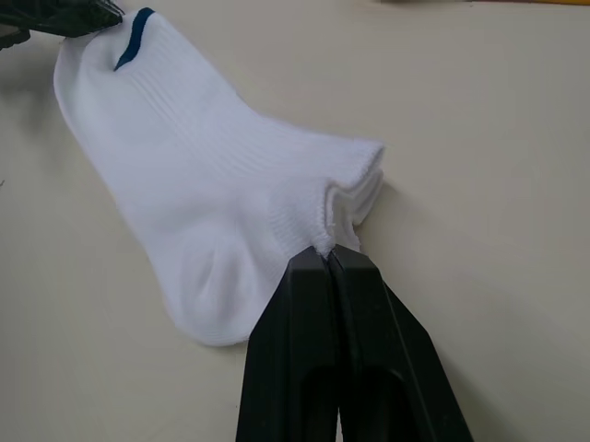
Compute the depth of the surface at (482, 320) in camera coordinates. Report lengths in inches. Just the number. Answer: 4.6
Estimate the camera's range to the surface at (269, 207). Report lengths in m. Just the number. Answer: 0.116
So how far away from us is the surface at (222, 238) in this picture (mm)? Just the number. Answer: 134
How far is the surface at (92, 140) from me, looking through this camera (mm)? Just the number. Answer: 191
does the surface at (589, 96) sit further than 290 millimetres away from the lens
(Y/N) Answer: N
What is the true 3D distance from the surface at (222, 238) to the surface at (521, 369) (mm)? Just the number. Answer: 105
